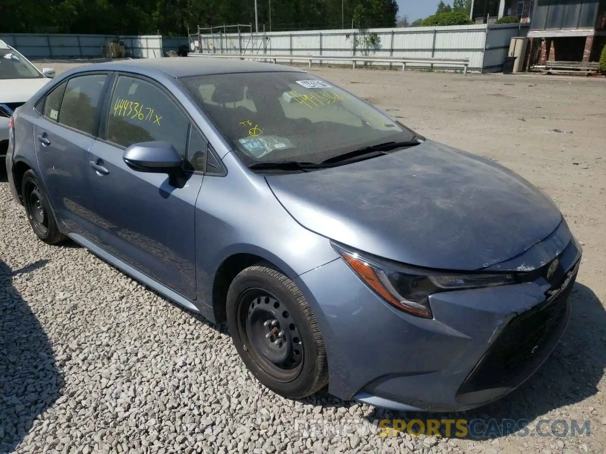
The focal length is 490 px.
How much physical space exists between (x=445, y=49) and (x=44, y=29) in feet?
131

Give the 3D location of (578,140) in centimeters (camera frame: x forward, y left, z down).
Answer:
(870, -490, -154)

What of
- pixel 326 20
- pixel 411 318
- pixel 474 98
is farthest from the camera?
pixel 326 20

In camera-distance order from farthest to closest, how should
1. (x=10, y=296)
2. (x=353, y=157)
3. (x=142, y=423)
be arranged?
(x=10, y=296)
(x=353, y=157)
(x=142, y=423)

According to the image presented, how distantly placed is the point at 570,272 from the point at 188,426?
2.14m

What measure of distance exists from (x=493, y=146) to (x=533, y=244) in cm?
642

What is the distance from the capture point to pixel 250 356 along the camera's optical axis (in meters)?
2.77

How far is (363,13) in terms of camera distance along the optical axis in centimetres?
5788

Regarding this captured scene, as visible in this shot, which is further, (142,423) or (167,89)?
(167,89)

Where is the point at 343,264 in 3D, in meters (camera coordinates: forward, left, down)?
(2.20, -0.18, 0.17)

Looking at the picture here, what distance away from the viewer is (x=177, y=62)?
12.0 ft

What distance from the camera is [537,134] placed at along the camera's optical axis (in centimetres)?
926

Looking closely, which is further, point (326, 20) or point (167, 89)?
point (326, 20)

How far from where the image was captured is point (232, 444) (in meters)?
2.40

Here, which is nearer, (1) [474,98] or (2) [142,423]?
(2) [142,423]

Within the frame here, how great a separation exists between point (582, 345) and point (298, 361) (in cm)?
186

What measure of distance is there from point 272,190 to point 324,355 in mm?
869

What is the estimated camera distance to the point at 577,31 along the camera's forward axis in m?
24.7

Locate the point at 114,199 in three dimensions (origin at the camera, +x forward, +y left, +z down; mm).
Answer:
(3316, 1282, -184)

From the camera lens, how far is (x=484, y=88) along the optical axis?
17.3 m

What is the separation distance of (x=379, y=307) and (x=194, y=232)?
1.21m

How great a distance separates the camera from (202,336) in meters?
3.24

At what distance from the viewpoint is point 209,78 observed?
3234 mm
